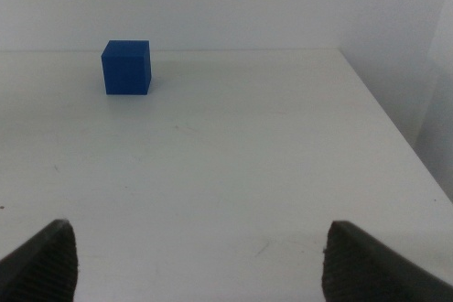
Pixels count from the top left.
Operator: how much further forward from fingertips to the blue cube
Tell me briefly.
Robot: Around 15.4 inches forward.
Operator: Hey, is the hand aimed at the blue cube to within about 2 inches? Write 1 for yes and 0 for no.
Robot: 0
